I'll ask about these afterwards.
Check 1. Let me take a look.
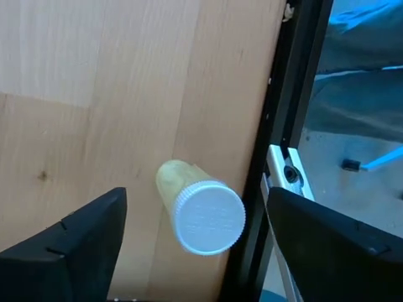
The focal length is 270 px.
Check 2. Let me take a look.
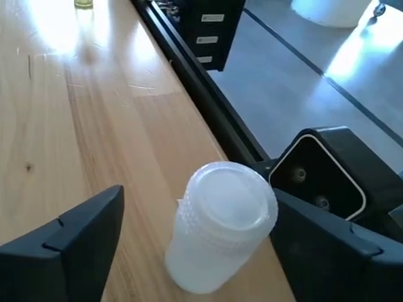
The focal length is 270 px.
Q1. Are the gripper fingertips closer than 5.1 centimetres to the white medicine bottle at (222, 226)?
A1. yep

